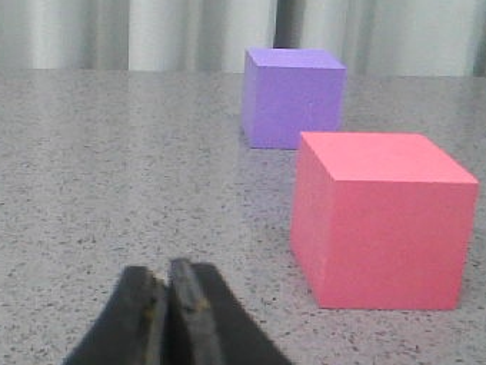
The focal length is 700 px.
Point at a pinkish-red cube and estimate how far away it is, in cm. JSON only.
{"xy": [385, 203], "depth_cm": 28.7}
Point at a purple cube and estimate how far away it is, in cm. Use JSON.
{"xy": [293, 86], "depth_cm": 48.1}
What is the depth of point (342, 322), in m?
0.294
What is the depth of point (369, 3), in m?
0.732
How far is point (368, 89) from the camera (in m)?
0.668
